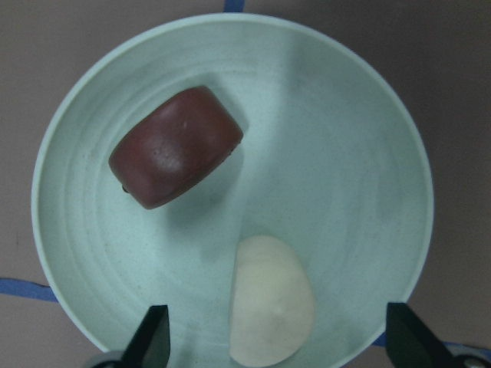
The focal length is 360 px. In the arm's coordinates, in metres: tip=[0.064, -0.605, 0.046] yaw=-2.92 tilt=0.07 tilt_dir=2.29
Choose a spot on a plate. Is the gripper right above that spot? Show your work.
Plate: at (367, 139)
Where the gripper would land: (273, 302)
Error right in the image ~ 0.053 m
Error up in the image ~ 0.074 m
Image right, in the arm's axes = (cos(yaw), sin(yaw)) = (cos(-2.92), sin(-2.92)) = (-0.976, -0.220)
Image up, in the arm's axes = (-sin(yaw), cos(yaw)) = (0.220, -0.976)
Move = error right * image right + error up * image up = 0.053 * (-0.976, -0.220) + 0.074 * (0.220, -0.976) = (-0.035, -0.084) m
New position = tip + move = (0.064, -0.605) + (-0.035, -0.084) = (0.029, -0.689) m
Length of the move = sqrt((-0.035)**2 + (-0.084)**2) = 0.091 m
Lined up (within 0.02 m)? 0.091 >= 0.02, so no
